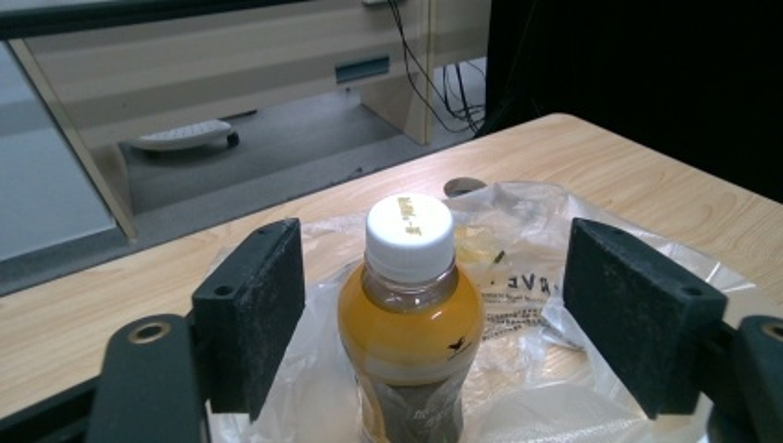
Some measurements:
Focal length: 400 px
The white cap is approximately 2.8 centimeters in width.
